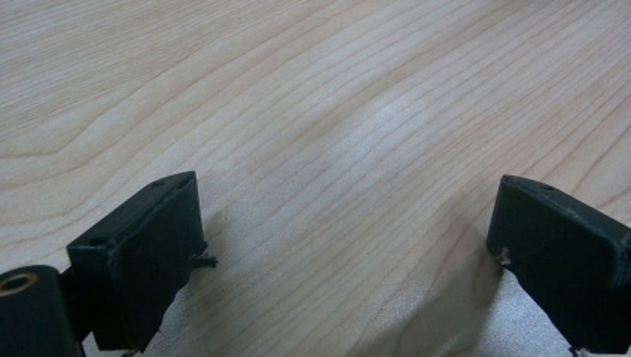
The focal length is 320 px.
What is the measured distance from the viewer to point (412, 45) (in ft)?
0.442

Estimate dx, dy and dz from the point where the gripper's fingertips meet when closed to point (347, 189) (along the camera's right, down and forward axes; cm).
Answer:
(0.1, -0.4, -0.7)

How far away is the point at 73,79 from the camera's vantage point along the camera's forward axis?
126 mm

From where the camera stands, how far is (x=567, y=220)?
0.211 feet

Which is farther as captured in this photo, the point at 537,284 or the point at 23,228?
the point at 23,228

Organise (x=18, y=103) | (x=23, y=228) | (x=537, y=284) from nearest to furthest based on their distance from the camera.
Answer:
(x=537, y=284)
(x=23, y=228)
(x=18, y=103)

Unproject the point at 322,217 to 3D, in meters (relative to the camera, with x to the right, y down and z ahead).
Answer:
(0.002, 0.012, 0.102)

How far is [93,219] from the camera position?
102mm

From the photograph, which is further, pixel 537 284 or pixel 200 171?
pixel 200 171

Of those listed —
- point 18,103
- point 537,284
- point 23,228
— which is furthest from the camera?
point 18,103

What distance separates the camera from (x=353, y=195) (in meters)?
0.105

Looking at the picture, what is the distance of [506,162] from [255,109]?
91 millimetres

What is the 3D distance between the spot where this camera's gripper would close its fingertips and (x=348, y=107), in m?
0.035

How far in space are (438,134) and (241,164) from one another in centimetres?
7.0

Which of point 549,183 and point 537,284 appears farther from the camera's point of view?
point 549,183

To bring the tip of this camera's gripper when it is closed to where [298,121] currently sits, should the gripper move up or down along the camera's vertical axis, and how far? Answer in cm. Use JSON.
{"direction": "up", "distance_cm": 2.8}

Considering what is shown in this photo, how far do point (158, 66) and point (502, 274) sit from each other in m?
0.144

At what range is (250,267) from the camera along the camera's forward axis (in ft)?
0.314

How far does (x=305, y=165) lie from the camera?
110mm

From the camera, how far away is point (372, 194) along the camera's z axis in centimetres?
10.6

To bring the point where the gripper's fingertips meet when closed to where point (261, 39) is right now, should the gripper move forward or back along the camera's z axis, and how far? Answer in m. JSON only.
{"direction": "forward", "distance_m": 0.022}

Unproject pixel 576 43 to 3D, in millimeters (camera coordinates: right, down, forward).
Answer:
(110, -57, 135)

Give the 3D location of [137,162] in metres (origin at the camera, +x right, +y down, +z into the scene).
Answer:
(-0.061, -0.005, 0.111)

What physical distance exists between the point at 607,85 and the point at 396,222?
0.345 feet

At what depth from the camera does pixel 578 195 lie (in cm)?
10.5

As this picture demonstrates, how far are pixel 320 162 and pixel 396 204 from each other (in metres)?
0.029
